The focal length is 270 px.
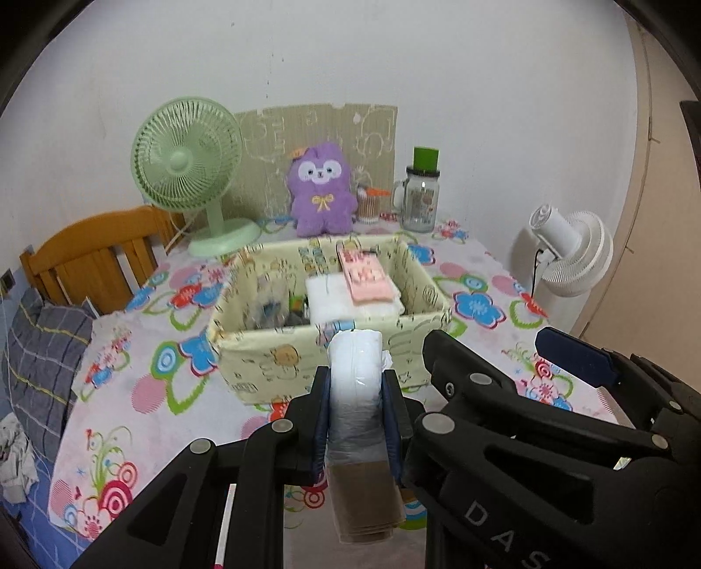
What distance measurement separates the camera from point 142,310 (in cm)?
35.4

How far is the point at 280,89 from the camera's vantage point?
17.58 inches

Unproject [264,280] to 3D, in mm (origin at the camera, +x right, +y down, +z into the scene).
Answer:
(-109, -31, 320)

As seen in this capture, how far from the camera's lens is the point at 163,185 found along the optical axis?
0.343 metres

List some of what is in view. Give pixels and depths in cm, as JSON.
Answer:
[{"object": "white fan", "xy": [569, 254], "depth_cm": 57.8}, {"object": "green fan", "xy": [188, 166], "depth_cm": 33.7}, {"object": "pink cloth", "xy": [366, 280], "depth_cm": 25.9}, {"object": "green lid", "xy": [426, 159], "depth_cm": 47.0}, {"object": "purple plush toy", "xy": [321, 188], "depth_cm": 50.7}, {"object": "cream cartoon-print fabric box", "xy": [271, 359], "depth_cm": 19.5}]

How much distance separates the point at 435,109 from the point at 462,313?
520mm

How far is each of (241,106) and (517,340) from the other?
71.2 centimetres

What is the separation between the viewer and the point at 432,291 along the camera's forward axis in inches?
9.19

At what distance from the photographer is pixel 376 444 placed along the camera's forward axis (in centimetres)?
9.3

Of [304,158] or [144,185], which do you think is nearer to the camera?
[144,185]

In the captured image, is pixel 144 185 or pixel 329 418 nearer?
pixel 329 418

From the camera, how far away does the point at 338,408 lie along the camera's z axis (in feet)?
0.331

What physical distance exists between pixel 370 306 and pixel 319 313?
0.047 metres

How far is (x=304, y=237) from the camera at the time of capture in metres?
0.550

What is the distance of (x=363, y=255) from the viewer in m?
0.293

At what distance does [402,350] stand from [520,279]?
89.6cm

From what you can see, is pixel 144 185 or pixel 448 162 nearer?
pixel 144 185

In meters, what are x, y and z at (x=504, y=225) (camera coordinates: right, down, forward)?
(0.478, -0.256, 0.730)
